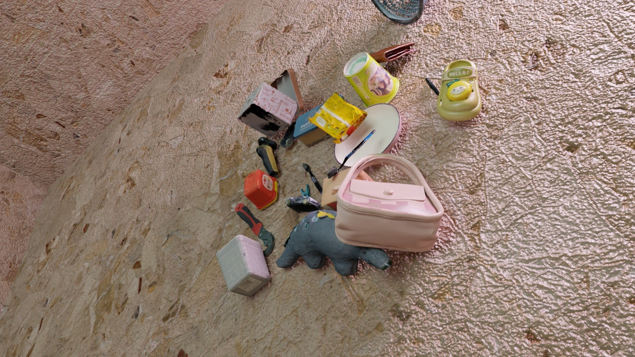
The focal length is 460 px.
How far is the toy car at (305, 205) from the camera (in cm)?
113.5
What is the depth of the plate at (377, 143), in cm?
111.4
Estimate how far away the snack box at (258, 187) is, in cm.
127.9
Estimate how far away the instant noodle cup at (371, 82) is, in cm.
118.3
